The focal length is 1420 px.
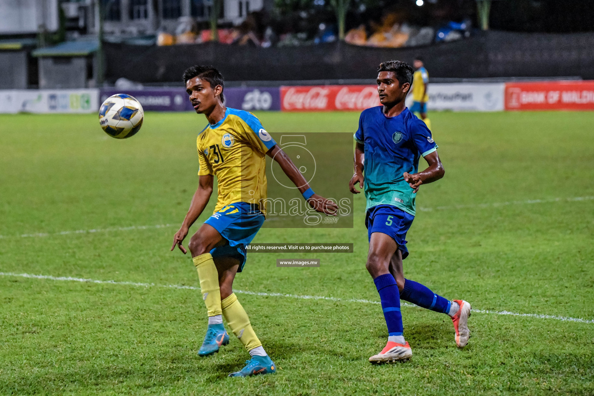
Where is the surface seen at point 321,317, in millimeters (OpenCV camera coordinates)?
(180, 880, 10452)

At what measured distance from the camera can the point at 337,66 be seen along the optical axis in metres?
69.9

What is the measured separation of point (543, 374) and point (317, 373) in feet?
4.17

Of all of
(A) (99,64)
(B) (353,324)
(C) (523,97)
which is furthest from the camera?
(A) (99,64)

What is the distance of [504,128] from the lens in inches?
1682

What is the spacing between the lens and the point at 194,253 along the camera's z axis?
330 inches

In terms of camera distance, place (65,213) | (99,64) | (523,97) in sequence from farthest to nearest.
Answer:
(99,64), (523,97), (65,213)

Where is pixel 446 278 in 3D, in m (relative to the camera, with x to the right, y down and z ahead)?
(1.32, 0.71, 12.50)

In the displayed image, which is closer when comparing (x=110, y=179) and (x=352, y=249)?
(x=352, y=249)

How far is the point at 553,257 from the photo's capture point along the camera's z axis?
13906 mm

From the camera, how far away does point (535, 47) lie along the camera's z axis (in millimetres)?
62508

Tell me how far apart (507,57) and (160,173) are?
37926mm

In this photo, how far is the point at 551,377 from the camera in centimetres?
788

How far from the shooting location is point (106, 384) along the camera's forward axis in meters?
7.85

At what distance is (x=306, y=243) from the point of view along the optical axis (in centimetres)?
1594

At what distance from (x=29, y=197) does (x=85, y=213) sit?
10.3 feet

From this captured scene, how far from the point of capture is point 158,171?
28.3m

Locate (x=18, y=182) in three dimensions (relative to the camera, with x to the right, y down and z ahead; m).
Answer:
(-5.05, -0.28, 25.81)

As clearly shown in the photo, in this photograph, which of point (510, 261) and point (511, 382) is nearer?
point (511, 382)

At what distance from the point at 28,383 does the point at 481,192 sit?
49.2ft

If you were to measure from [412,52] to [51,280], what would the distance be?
54.7 meters

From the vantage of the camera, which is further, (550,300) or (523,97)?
(523,97)

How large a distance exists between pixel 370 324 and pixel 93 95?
56.3 m
